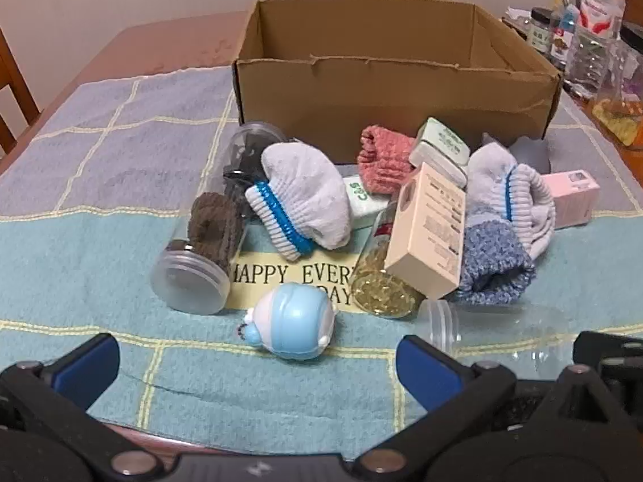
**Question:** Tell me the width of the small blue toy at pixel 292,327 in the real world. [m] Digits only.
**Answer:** 0.048

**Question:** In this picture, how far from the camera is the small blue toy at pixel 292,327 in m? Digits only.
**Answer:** 0.230

